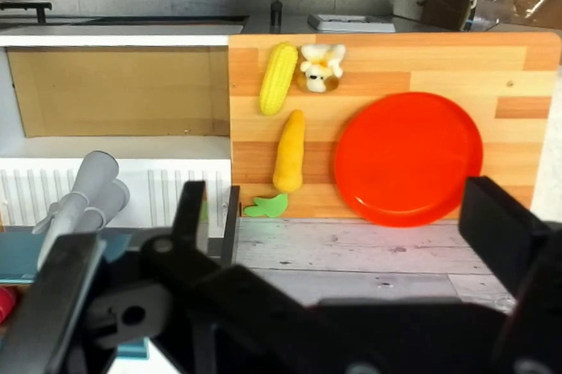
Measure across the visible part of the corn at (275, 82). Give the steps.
Real size ≈ 9.0 cm
Edges: (265, 114), (289, 43)
Size in pixels = √((289 - 265)² + (114 - 43)²) = 75 px
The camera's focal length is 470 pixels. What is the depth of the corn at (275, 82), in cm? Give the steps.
Depth = focal length · real size / size in pixels = 470 · 9.0 / 75 = 56.4 cm
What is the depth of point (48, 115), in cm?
69.7
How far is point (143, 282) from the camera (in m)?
0.114
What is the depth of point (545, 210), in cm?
120.2
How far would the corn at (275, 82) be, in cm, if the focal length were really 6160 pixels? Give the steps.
Depth = focal length · real size / size in pixels = 6160 · 9.0 / 75 = 739.2 cm
